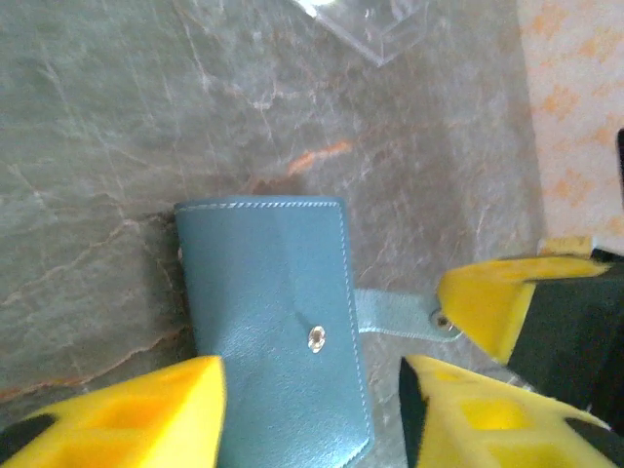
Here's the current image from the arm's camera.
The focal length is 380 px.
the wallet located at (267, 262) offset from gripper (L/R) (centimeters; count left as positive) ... 1.5
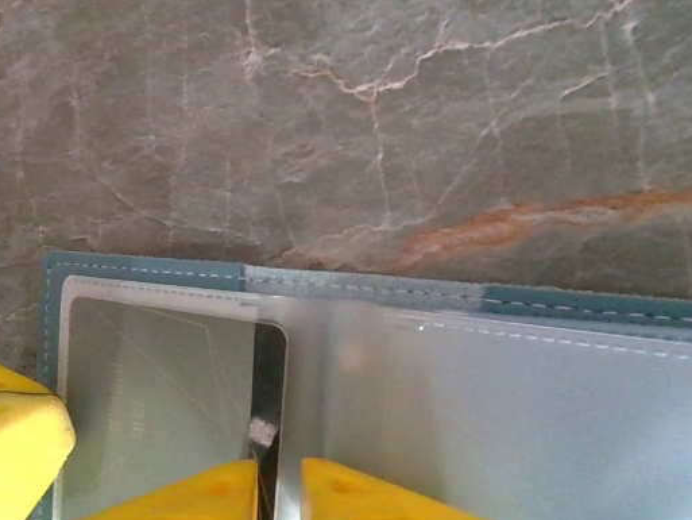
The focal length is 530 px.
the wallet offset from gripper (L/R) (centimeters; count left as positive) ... -3.9
